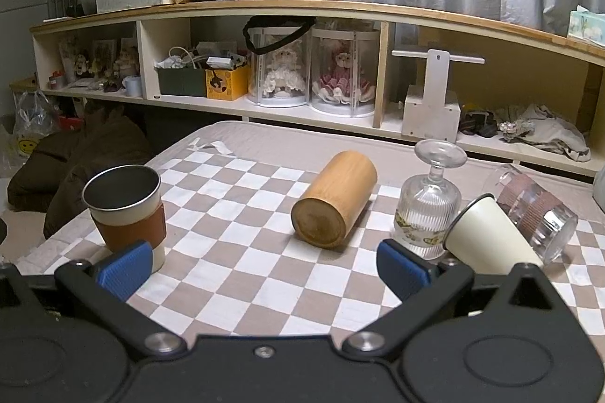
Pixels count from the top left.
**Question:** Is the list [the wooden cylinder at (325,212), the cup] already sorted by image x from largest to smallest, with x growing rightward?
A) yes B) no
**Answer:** A

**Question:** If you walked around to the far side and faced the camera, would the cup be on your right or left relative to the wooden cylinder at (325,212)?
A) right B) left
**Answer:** A

